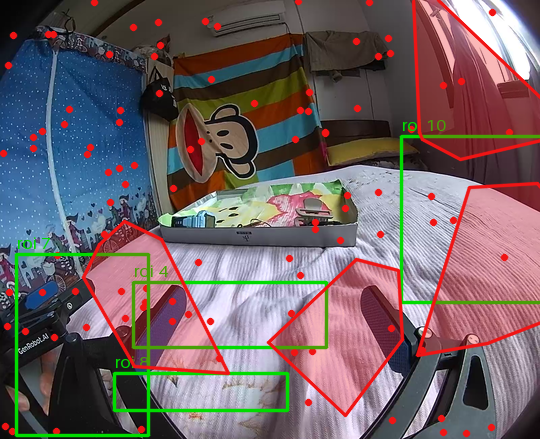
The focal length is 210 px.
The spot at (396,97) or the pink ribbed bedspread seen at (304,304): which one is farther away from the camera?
spot at (396,97)

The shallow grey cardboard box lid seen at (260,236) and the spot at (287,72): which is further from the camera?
spot at (287,72)

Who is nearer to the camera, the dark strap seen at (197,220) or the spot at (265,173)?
dark strap seen at (197,220)

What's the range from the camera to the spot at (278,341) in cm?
14.6

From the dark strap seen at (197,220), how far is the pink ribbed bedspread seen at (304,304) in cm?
22.3

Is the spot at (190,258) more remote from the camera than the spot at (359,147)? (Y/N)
N.

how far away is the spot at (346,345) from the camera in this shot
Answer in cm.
12.9

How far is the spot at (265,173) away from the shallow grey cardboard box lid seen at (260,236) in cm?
135.5

